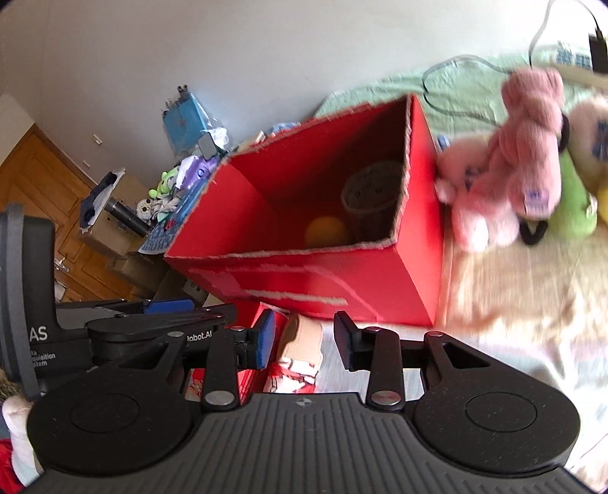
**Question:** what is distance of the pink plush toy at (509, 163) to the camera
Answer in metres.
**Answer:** Roughly 0.159 metres.

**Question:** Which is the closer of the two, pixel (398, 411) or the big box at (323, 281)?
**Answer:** Pretty sure it's pixel (398, 411).

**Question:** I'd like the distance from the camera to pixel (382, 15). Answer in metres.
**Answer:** Around 0.391 metres.

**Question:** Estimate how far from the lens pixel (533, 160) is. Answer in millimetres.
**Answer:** Looks like 124 millimetres.

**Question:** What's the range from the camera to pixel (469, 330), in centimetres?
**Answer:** Estimated at 18.1 centimetres.

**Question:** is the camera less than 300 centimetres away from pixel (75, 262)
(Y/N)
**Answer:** Y.

